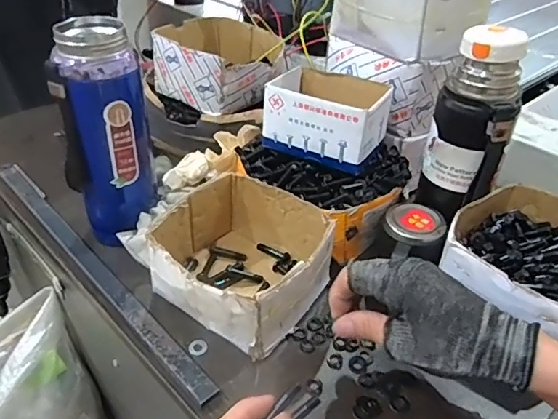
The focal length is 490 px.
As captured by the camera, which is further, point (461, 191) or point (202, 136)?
point (202, 136)

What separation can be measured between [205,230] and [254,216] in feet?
0.180

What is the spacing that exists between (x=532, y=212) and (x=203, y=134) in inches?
15.38

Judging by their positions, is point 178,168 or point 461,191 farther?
point 178,168

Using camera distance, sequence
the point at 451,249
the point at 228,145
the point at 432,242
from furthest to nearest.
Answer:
the point at 228,145
the point at 432,242
the point at 451,249

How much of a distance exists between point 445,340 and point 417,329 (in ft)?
0.064

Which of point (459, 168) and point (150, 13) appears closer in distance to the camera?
point (459, 168)

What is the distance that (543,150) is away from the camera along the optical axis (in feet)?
2.020

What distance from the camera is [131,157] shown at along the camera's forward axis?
1.596ft

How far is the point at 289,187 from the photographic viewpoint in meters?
0.508

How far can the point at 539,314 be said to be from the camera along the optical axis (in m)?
0.388

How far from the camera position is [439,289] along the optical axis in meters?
0.342

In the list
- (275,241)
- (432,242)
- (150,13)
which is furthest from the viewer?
(150,13)

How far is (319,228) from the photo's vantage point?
48.8 centimetres

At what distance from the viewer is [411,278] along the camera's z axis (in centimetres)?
34.5

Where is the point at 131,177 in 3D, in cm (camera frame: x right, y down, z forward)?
(-14.9, -3.2, 49.5)

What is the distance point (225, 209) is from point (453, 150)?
241 millimetres

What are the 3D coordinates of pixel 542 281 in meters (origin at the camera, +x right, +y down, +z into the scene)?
(0.230, 0.062, 0.429)

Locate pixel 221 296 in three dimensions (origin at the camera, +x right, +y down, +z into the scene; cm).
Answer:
(-4.6, 6.9, 38.9)

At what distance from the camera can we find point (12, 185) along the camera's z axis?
613 mm

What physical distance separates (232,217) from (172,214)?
0.318 feet

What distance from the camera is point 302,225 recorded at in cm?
50.0

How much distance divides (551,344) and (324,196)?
24.4 cm
